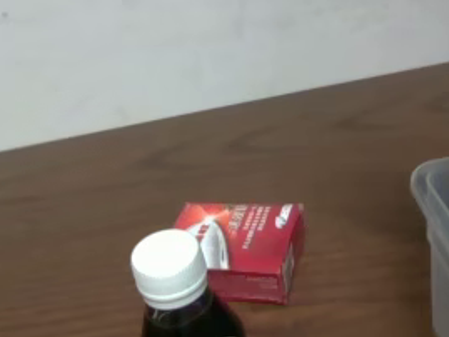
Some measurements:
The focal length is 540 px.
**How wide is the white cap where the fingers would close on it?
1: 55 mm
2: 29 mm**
2: 29 mm

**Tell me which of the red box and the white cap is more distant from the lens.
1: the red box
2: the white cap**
1: the red box

